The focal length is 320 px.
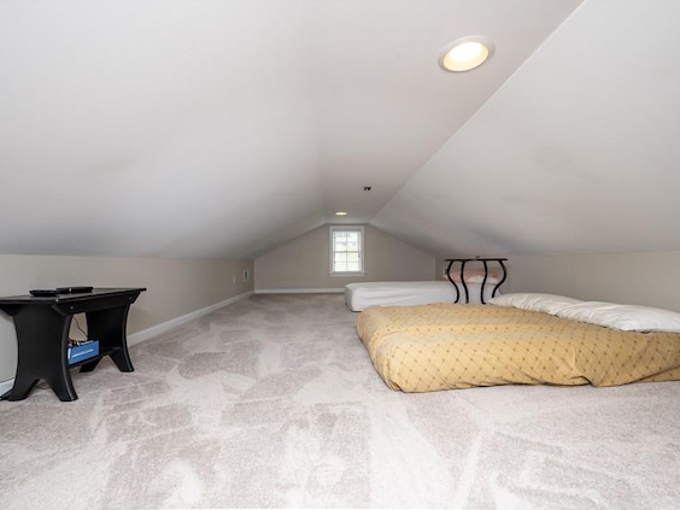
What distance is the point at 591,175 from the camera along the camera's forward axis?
1.90 m

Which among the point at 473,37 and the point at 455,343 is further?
the point at 455,343

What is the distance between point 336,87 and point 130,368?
2.22 metres

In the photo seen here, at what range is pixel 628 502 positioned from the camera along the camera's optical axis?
92 centimetres

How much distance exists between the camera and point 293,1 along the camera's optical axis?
111cm

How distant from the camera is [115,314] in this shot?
2245 millimetres

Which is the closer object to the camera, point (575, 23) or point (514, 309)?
point (575, 23)

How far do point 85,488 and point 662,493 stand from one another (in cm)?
184

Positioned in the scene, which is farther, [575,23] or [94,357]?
[94,357]

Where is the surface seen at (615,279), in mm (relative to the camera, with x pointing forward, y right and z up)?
(2743, 2488, -219)

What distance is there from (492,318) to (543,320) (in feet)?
1.22

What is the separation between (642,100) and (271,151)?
6.89ft

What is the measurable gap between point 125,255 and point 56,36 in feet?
7.33

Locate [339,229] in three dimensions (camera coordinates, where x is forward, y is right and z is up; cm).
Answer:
(751, 0, 60)

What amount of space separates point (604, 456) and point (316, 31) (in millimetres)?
1960

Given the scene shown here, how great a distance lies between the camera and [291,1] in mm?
1111

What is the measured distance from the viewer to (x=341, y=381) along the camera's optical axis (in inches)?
76.2

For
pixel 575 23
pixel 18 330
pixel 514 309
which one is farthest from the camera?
pixel 514 309

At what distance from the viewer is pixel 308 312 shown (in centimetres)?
463

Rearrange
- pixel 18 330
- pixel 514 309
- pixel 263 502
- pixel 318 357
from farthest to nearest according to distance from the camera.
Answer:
pixel 514 309 > pixel 318 357 > pixel 18 330 > pixel 263 502

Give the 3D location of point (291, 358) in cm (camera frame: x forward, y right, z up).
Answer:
(244, -37, -79)

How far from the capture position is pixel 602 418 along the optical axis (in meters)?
1.39

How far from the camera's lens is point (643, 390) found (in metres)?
1.69
